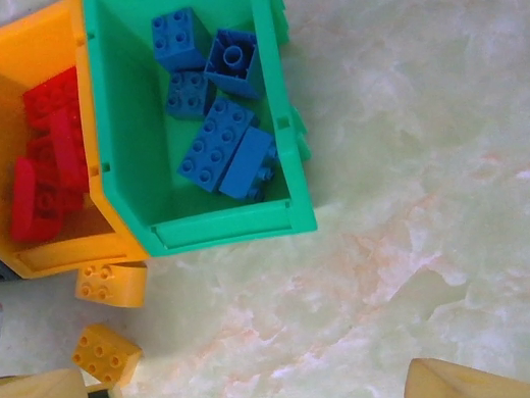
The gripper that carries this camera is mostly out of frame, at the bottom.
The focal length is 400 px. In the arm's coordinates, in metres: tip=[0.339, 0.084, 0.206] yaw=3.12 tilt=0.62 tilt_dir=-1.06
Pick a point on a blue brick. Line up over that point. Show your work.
Blue brick: pixel (206, 162)
Where the gripper would land: (340, 303)
Gap right in the image ≈ -0.085 m
Gap up in the image ≈ 0.101 m
Image right, in the arm's axes = (cos(yaw), sin(yaw)) = (cos(3.12), sin(3.12)) = (-1.000, 0.022)
Image up, in the arm's axes = (-sin(yaw), cos(yaw)) = (-0.022, -1.000)
Move = gap right × image right + gap up × image up = -0.085 × (-1.000, 0.022) + 0.101 × (-0.022, -1.000) = (0.083, -0.103) m
New position = tip + move = (0.339, 0.084) + (0.083, -0.103) = (0.422, -0.019) m
Distance to move = √(0.083² + (-0.103)²) = 0.132 m
Lined up before moving (within 0.02 m)? 0.132 ≥ 0.02, so no
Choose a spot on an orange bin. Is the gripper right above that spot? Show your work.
Orange bin: pixel (11, 58)
Where the gripper would land: (340, 303)
Gap right in the image ≈ -0.230 m
Gap up in the image ≈ 0.190 m
Image right, in the arm's axes = (cos(yaw), sin(yaw)) = (cos(3.12), sin(3.12)) = (-1.000, 0.022)
Image up, in the arm's axes = (-sin(yaw), cos(yaw)) = (-0.022, -1.000)
Move = gap right × image right + gap up × image up = -0.230 × (-1.000, 0.022) + 0.190 × (-0.022, -1.000) = (0.226, -0.195) m
New position = tip + move = (0.339, 0.084) + (0.226, -0.195) = (0.565, -0.111) m
Distance to move = √(0.226² + (-0.195)²) = 0.298 m
Lined up (within 0.02 m)? 0.298 ≥ 0.02, so no
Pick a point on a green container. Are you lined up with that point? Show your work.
Green container: pixel (178, 226)
Where the gripper would land: (340, 303)
Gap right in the image ≈ -0.097 m
Gap up in the image ≈ 0.055 m
Image right, in the arm's axes = (cos(yaw), sin(yaw)) = (cos(3.12), sin(3.12)) = (-1.000, 0.022)
Image up, in the arm's axes = (-sin(yaw), cos(yaw)) = (-0.022, -1.000)
Move = gap right × image right + gap up × image up = -0.097 × (-1.000, 0.022) + 0.055 × (-0.022, -1.000) = (0.096, -0.057) m
New position = tip + move = (0.339, 0.084) + (0.096, -0.057) = (0.435, 0.027) m
Distance to move = √(0.096² + (-0.057)²) = 0.112 m
Lined up (within 0.02 m)? 0.112 ≥ 0.02, so no
